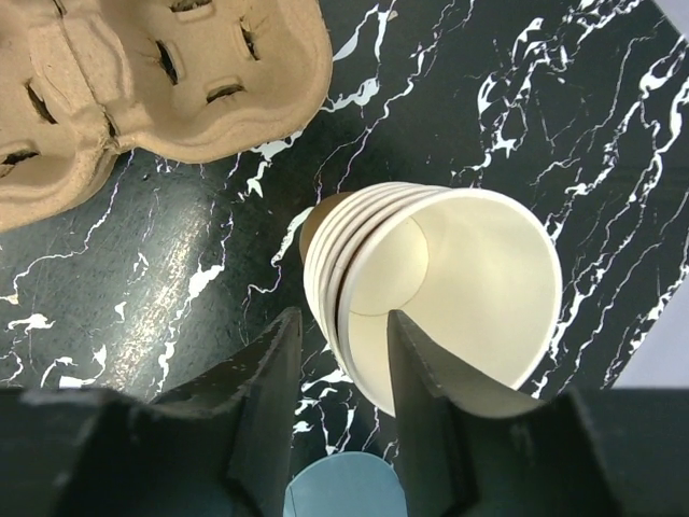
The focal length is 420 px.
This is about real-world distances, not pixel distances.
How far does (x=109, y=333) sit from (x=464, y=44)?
0.303m

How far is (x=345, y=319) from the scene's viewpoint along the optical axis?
140mm

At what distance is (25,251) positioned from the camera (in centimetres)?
24.4

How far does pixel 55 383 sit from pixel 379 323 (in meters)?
0.211

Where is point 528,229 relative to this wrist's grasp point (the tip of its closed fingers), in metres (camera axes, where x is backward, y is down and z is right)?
(-0.005, -0.031, 0.067)

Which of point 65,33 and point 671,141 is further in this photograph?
point 671,141

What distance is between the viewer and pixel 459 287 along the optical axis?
20.9 centimetres

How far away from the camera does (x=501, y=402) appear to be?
0.232 ft

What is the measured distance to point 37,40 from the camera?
16.8cm

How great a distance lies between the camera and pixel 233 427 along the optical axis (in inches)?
2.40

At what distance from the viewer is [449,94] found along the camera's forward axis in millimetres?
292

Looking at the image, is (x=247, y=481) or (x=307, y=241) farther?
(x=307, y=241)

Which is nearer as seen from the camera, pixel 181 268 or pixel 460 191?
pixel 460 191

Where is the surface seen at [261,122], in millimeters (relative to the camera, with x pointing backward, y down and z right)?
(-201, -67, -42)

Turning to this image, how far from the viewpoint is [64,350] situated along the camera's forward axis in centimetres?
26.3

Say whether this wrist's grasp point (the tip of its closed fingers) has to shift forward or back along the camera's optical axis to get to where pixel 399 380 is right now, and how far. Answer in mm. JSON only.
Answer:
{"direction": "back", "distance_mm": 33}

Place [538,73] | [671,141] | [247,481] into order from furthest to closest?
[671,141], [538,73], [247,481]

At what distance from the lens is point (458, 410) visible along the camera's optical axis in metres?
0.064

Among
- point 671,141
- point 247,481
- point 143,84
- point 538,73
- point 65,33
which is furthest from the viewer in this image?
point 671,141

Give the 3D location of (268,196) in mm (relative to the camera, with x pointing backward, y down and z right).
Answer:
(-275, -43, -52)

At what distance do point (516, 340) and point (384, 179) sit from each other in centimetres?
15.9

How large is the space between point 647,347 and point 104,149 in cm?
48.0

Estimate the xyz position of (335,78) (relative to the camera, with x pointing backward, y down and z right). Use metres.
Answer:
(-0.268, -0.118, -0.009)

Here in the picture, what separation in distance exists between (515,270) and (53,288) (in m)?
0.260

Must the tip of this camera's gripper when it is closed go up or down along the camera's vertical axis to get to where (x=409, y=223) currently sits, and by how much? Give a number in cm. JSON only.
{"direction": "up", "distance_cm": 4.1}

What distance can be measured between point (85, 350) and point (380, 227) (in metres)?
0.230

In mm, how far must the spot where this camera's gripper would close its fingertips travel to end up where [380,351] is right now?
57
